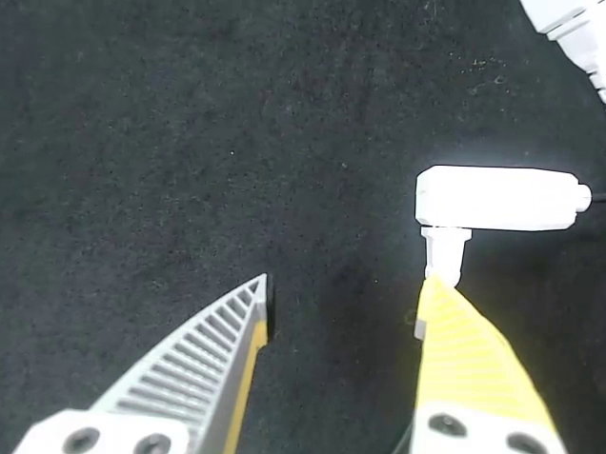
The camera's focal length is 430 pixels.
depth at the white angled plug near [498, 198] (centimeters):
14.6
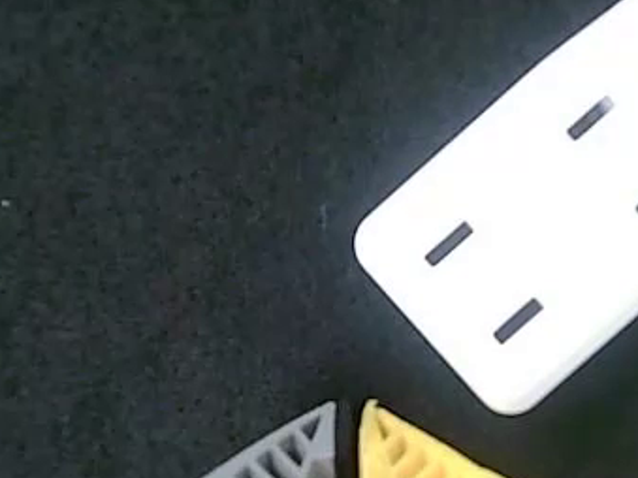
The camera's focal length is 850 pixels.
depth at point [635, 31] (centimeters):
9.8
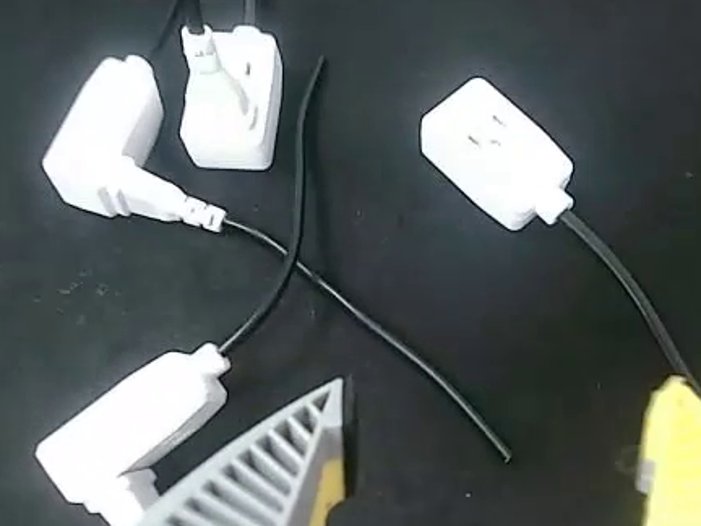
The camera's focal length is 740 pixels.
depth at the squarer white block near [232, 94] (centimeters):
25.8
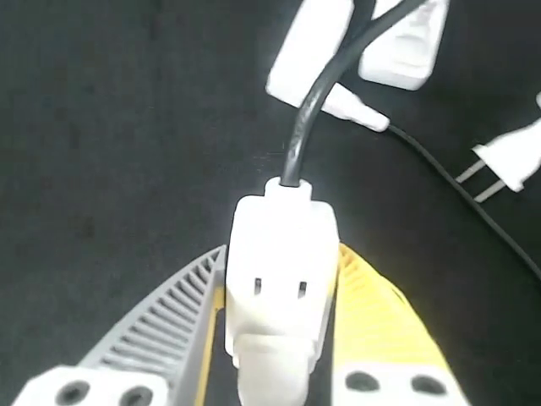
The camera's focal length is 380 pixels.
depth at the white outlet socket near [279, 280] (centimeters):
10.7
